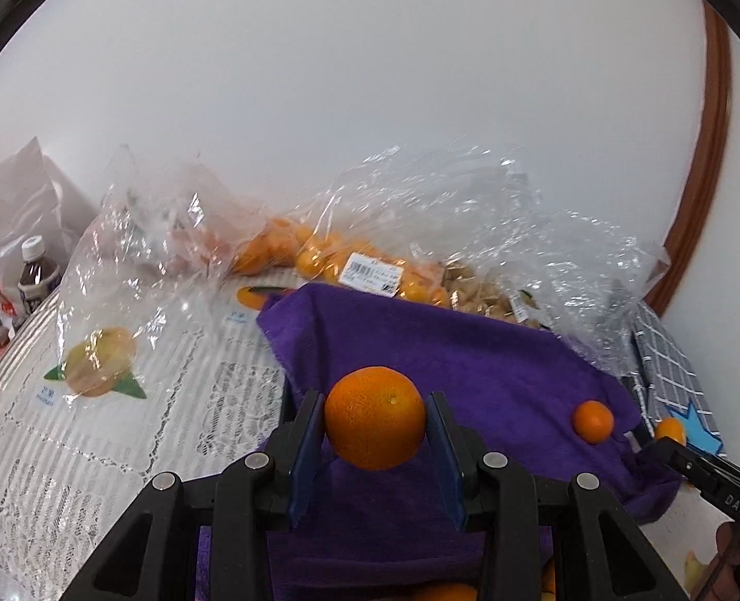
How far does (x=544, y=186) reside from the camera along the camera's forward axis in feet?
1.339

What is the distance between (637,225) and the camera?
17.77 inches

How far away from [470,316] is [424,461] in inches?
5.88

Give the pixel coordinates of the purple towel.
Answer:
[462,368]

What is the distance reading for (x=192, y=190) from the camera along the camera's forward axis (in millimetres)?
237

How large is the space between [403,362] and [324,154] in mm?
270

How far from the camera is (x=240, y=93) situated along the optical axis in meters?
0.306

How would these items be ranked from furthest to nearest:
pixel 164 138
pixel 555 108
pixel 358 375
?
pixel 555 108 → pixel 164 138 → pixel 358 375

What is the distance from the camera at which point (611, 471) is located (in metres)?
0.186

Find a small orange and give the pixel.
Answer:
(593,421)

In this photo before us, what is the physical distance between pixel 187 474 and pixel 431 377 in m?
0.190

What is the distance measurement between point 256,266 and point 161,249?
108 mm

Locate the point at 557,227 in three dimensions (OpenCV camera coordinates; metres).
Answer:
(0.220, -0.090, 0.323)

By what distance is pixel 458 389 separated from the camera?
0.241 meters

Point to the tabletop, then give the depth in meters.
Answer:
(120, 425), 0.134 meters

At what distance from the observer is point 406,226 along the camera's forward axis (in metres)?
0.355

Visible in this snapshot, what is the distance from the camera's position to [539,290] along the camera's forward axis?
12.84 inches

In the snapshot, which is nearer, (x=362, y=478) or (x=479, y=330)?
(x=362, y=478)

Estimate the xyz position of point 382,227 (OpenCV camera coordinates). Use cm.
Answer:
(1.4, -8.1, 34.7)

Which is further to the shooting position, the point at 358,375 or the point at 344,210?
the point at 344,210
